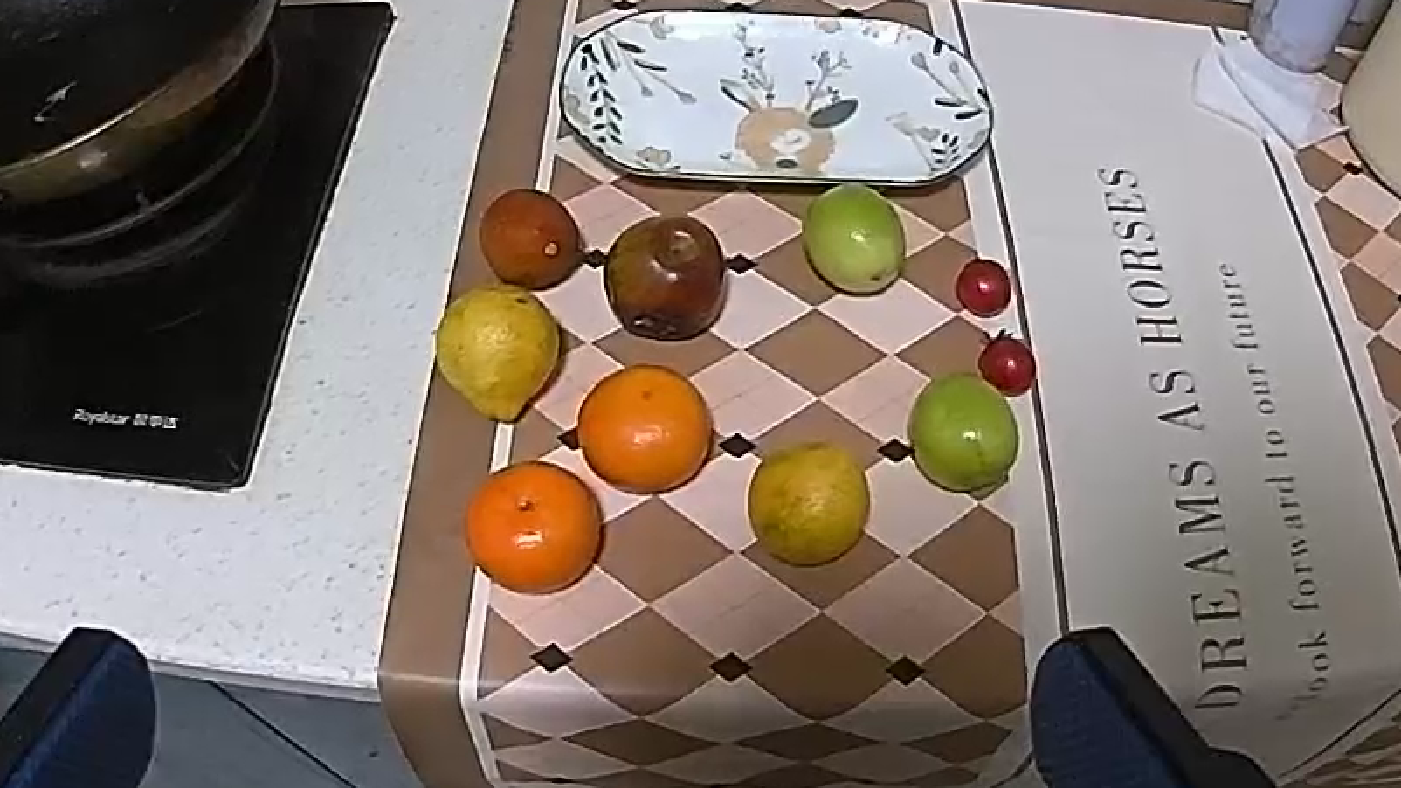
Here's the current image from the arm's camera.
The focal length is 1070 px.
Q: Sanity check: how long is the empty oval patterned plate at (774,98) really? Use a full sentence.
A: Physically, the empty oval patterned plate at (774,98) is about 284 millimeters in length.
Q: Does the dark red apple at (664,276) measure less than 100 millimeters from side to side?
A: yes
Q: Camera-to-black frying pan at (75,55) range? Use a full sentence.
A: The photo places the black frying pan at (75,55) at a depth of 678 millimeters.
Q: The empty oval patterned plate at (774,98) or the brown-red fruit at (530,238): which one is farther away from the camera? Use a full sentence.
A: Out of the empty oval patterned plate at (774,98) and the brown-red fruit at (530,238), the one further from the camera is the empty oval patterned plate.
